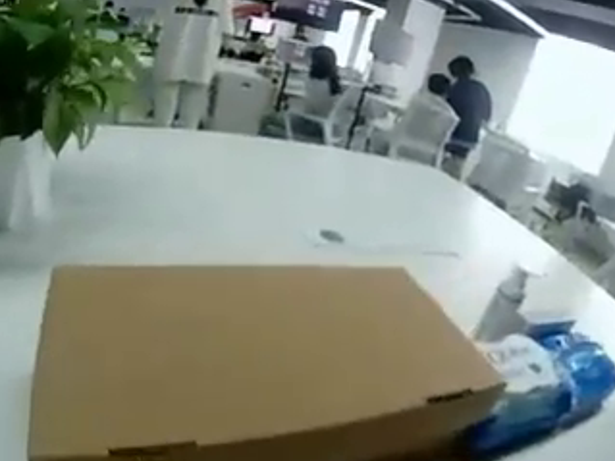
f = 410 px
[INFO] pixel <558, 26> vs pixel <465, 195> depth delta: 345.7 centimetres.
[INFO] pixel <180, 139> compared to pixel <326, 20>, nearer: Pixel <180, 139>.
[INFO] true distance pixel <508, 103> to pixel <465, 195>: 520.2 centimetres.
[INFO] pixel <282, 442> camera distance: 17.9 centimetres.
